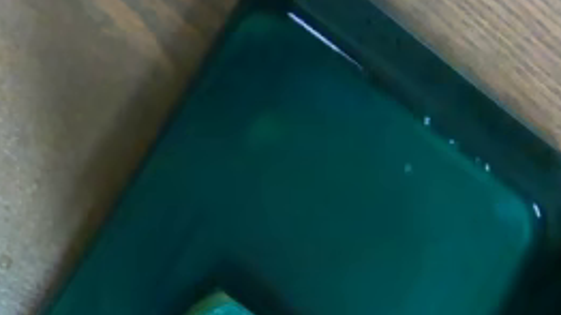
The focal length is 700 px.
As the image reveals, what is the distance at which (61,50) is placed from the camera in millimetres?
269

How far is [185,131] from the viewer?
28.4 centimetres

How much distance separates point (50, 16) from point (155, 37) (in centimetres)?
4.3

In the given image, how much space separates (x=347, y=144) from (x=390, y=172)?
0.93 inches

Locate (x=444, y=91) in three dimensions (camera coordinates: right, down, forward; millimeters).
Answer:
(67, -27, 311)

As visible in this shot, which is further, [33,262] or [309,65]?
[309,65]

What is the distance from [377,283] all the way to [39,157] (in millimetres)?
154

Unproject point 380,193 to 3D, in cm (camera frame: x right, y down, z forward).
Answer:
(4.2, 1.6, 31.5)

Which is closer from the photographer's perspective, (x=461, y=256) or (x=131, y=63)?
(x=131, y=63)

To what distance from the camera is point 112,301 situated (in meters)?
0.27

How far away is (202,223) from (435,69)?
0.375ft

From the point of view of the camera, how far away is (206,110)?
0.29 m

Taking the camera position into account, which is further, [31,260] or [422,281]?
[422,281]

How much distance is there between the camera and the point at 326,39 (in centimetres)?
30.8

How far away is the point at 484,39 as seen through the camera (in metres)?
0.35

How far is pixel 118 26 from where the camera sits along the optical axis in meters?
0.28

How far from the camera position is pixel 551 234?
0.34 metres

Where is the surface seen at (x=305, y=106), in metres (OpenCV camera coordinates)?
(0.009, -0.022, 0.305)

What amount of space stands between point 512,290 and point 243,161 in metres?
0.14

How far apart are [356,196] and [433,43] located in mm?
80

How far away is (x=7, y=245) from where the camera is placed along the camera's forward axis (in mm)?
253
